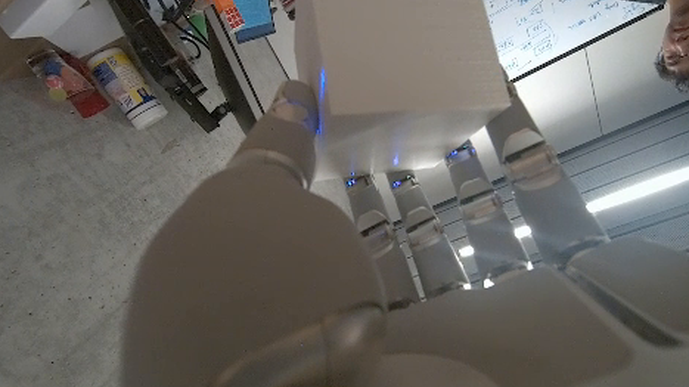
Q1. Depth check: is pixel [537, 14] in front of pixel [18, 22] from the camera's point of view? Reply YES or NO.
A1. NO

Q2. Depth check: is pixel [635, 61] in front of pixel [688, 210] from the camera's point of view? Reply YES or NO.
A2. NO

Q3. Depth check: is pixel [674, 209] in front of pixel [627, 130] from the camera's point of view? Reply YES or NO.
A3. YES

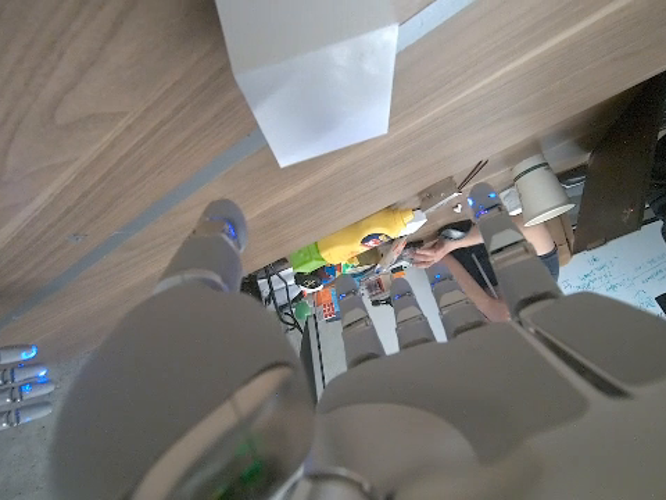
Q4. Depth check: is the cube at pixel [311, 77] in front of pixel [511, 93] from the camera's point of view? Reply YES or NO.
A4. YES

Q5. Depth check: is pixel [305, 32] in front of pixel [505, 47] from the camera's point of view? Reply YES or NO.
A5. YES

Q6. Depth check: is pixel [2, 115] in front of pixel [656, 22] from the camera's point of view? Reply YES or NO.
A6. YES

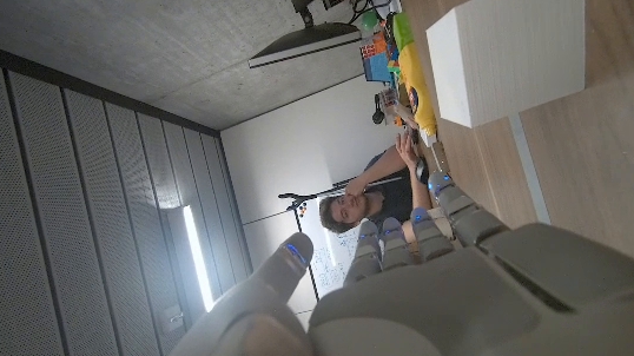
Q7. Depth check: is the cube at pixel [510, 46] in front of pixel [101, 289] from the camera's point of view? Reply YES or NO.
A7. YES

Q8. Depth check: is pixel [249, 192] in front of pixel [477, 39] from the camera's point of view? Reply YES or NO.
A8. NO

